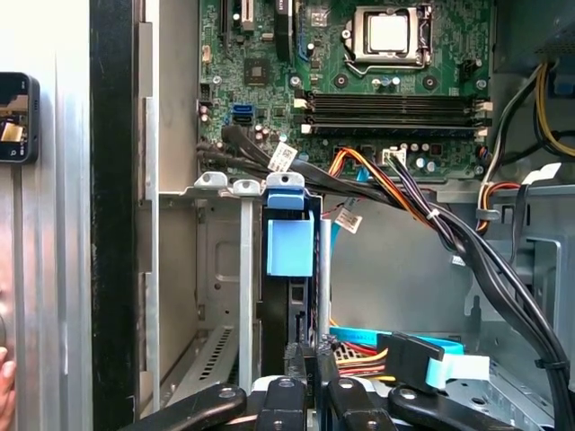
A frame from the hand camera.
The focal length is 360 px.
Which side of the green circuit board at (462, 21) do I nudge, left or right, so it ends up closer to the middle of the image?
right
To centre the green circuit board at (462, 21) in view, should the wrist camera pan right or left?
right
